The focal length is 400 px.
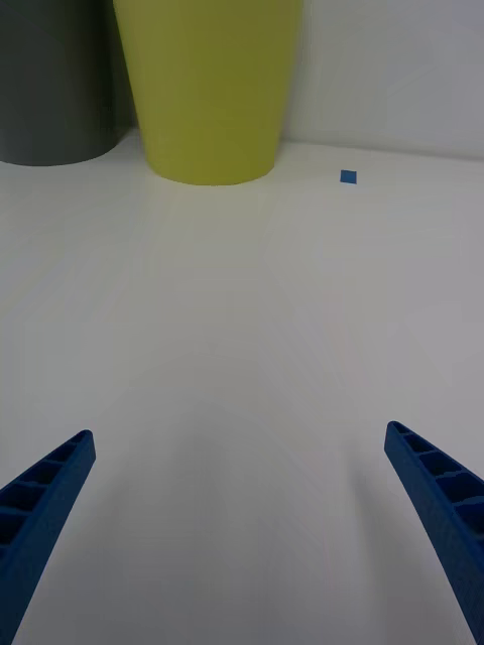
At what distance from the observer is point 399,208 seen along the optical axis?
1.377 ft

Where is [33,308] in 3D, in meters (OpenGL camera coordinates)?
(-0.143, 0.012, -0.277)

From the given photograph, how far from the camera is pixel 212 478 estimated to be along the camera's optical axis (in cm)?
19.2

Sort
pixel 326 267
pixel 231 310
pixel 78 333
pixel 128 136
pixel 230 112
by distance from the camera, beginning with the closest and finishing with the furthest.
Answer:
pixel 78 333 → pixel 231 310 → pixel 326 267 → pixel 230 112 → pixel 128 136

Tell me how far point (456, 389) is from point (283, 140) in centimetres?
44.5

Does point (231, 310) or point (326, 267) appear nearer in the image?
point (231, 310)

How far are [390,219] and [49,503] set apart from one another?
0.390 meters

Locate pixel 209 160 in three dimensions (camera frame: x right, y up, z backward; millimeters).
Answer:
(-30, 175, -419)

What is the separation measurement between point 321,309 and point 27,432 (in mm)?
202

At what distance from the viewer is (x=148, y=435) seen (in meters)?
0.208

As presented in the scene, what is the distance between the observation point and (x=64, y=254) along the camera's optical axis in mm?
328

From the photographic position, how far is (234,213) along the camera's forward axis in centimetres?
39.4

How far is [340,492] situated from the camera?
7.45 inches

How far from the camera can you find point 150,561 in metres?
0.164

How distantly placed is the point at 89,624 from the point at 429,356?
0.761 feet

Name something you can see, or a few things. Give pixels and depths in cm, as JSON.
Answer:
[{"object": "green bin", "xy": [209, 86], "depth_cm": 36.6}]

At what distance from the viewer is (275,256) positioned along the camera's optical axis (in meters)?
0.339

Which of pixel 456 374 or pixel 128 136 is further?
pixel 128 136
